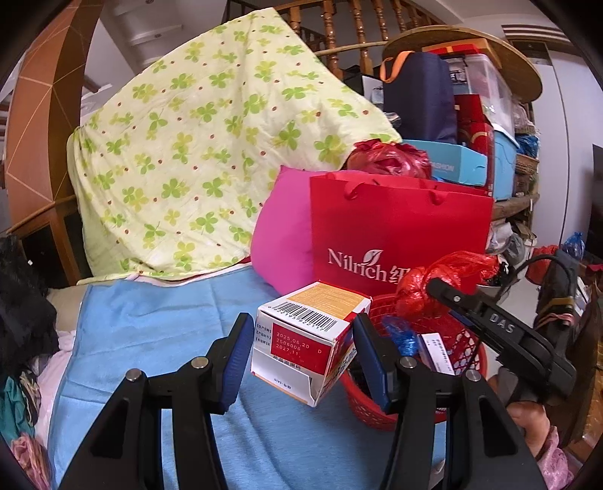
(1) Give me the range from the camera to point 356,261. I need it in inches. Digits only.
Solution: 16.4
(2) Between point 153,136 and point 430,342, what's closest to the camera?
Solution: point 430,342
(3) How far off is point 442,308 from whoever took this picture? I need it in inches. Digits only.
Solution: 7.8
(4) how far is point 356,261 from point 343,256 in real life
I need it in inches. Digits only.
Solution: 1.1
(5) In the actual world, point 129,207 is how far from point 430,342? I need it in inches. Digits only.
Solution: 45.8
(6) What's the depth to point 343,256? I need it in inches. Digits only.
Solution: 17.2
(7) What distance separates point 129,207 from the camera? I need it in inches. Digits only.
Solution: 32.1
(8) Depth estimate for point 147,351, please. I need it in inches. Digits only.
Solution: 17.5
